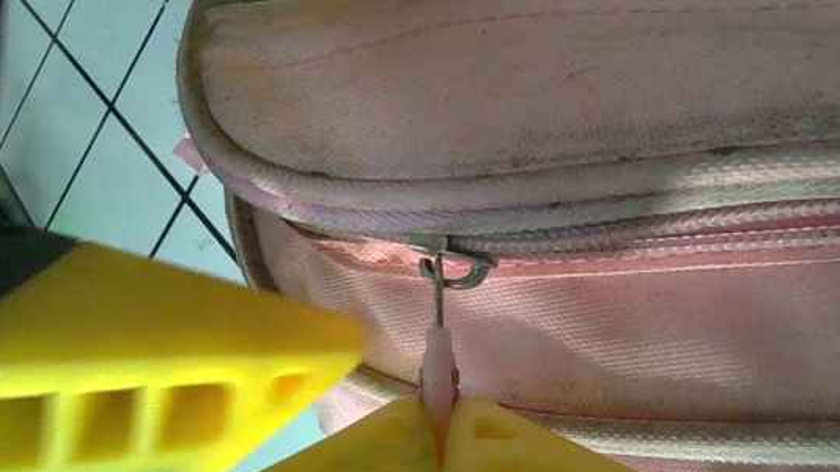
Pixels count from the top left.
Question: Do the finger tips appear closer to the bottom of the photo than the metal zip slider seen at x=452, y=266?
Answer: yes

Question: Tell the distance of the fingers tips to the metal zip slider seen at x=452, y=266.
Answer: roughly 2.8 cm

